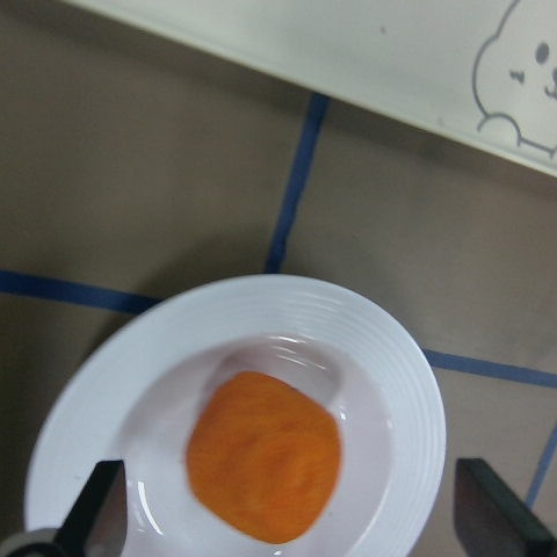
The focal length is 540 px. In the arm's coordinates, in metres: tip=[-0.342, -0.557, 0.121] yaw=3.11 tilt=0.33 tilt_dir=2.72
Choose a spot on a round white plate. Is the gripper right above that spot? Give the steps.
Round white plate: at (311, 333)
Spot straight below the gripper: (204, 355)
Gap right in the picture ≈ 0.054 m
Gap up in the picture ≈ 0.005 m
Picture right, in the arm's axes = (cos(yaw), sin(yaw)) = (cos(3.11), sin(3.11)) = (-1.000, 0.032)
Picture up, in the arm's axes = (-sin(yaw), cos(yaw)) = (-0.032, -1.000)
Move = gap right · picture right + gap up · picture up = 0.054 · (-1.000, 0.032) + 0.005 · (-0.032, -1.000) = (-0.054, -0.003) m
New position = tip + move = (-0.342, -0.557) + (-0.054, -0.003) = (-0.396, -0.560) m
Distance to move = √((-0.054)² + (-0.003)²) = 0.054 m
Lined up (within 0.02 m)? 0.054 ≥ 0.02, so no
